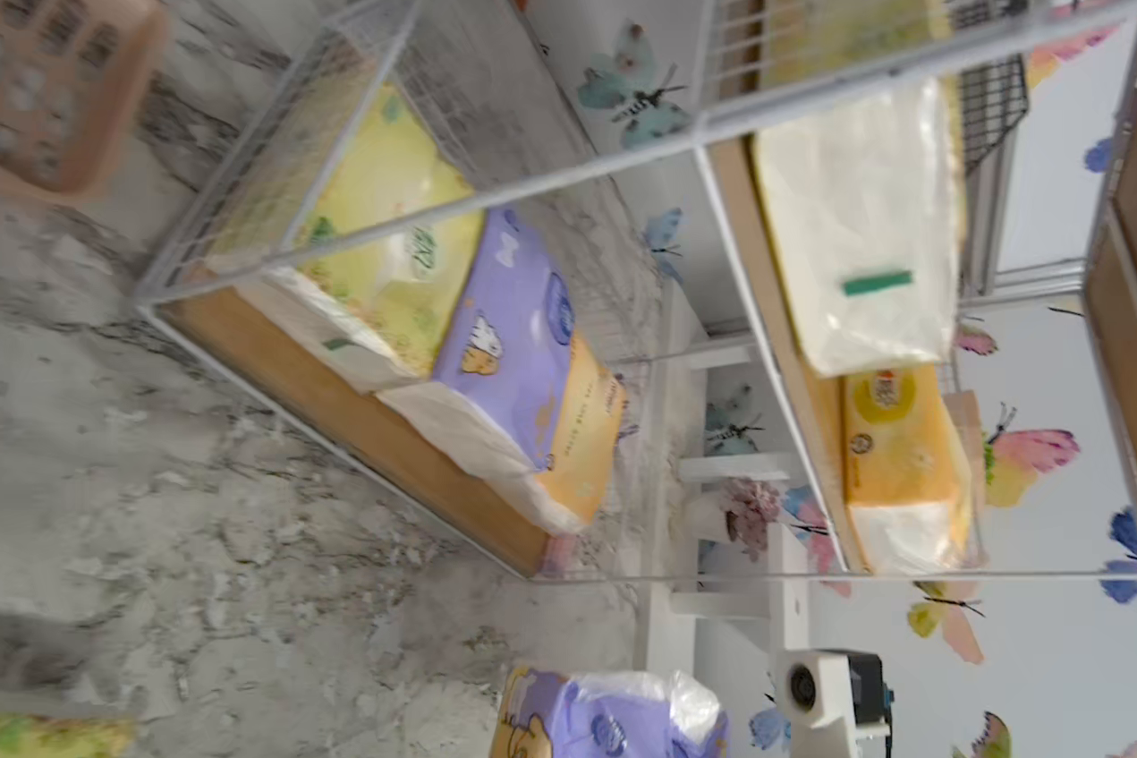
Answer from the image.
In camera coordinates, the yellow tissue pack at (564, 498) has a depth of 0.430 m.
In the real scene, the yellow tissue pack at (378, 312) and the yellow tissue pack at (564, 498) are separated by 0.186 m, point to point.
